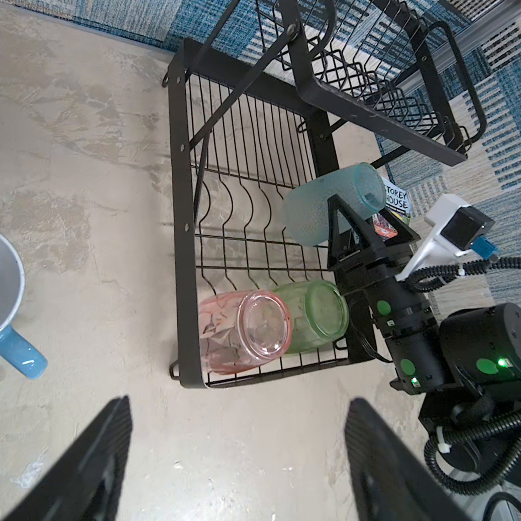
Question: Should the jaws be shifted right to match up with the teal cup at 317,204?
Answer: yes

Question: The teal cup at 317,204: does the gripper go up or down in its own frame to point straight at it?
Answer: It's down in the gripper's frame.

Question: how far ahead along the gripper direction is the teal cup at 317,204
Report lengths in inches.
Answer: About 13.1 in, forward only.

